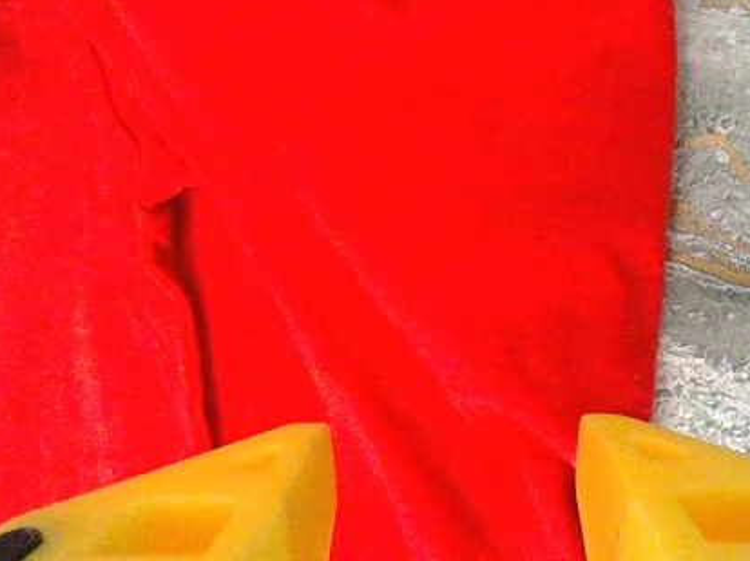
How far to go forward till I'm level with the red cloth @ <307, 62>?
103 millimetres
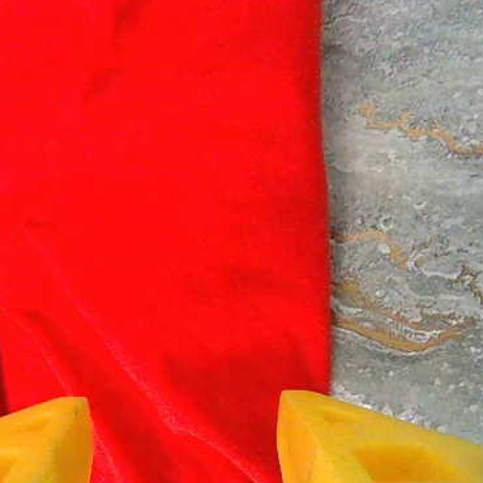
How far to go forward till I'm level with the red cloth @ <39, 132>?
109 millimetres
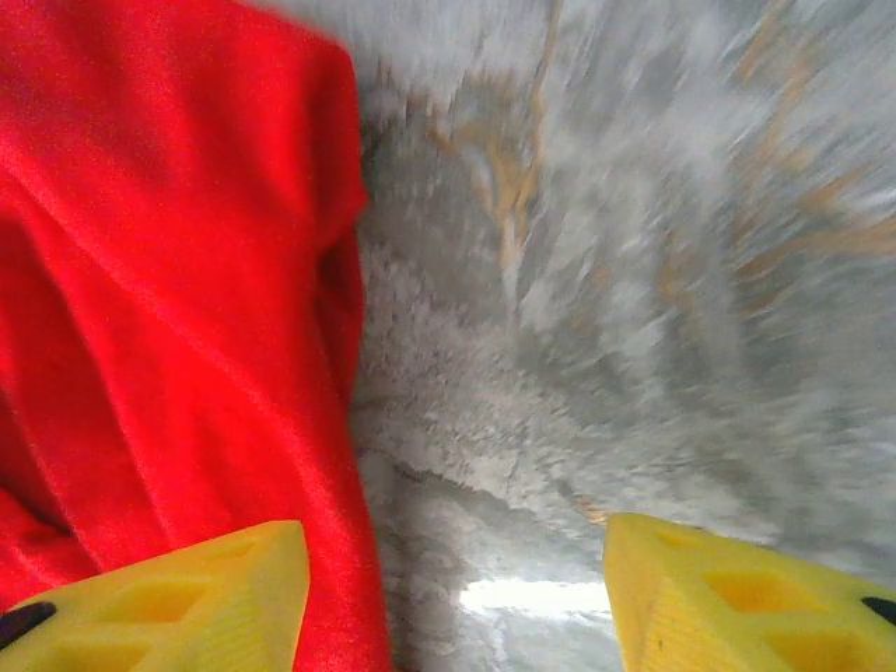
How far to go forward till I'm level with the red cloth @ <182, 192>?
54 millimetres
